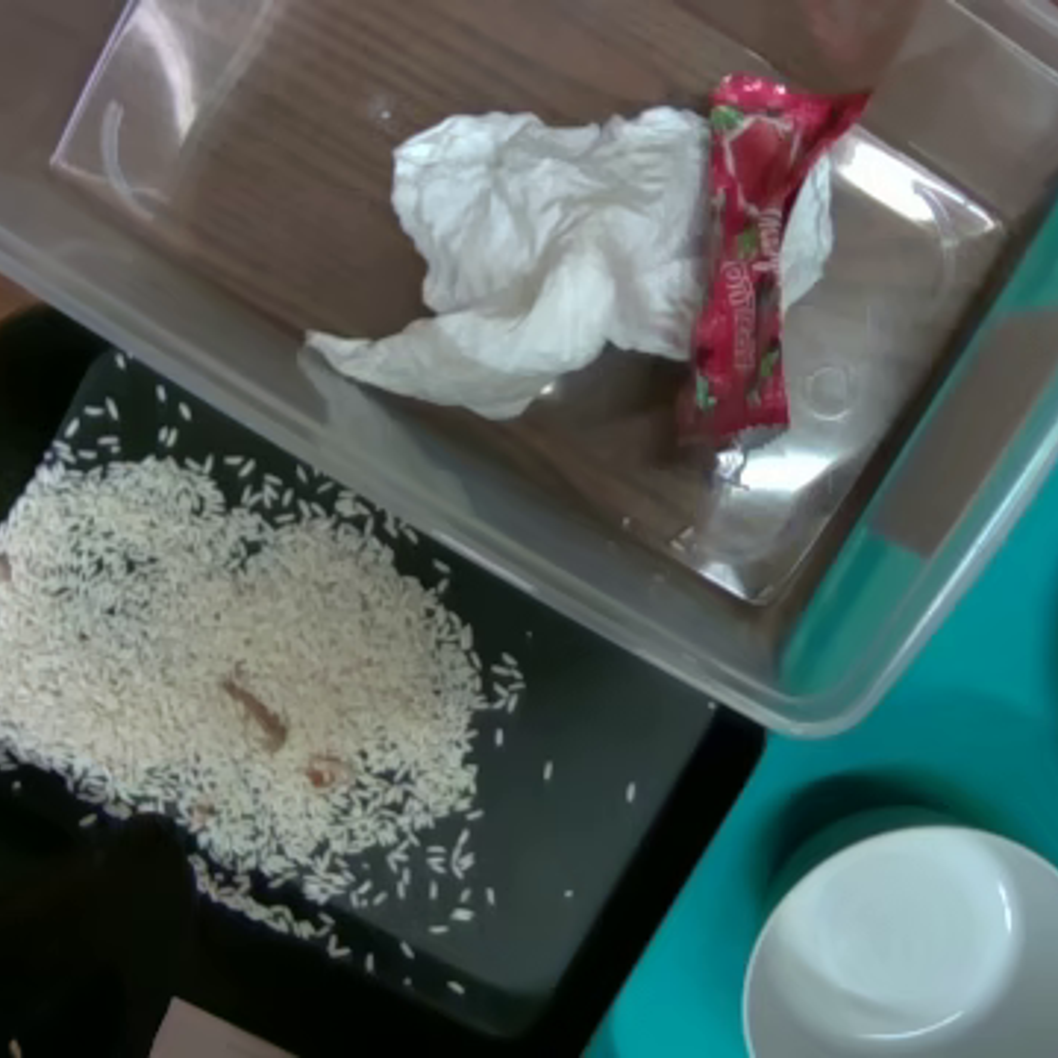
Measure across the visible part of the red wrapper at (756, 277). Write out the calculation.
Actual size ≈ 11.7 cm
Edges: (726, 446), (790, 90)
Size in pixels = √((790 - 726)² + (446 - 90)²) = 362 px
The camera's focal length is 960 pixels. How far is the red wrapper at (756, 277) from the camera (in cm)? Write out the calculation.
Distance = focal length · actual size / size in pixels = 960 · 11.7 / 362 = 31.0 cm
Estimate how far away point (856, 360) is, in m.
0.33
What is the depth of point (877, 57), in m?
0.31
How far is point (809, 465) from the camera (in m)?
0.33
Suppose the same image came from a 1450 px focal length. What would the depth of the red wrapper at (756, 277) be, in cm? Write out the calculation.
Distance = focal length · actual size / size in pixels = 1450 · 11.7 / 362 = 46.9 cm
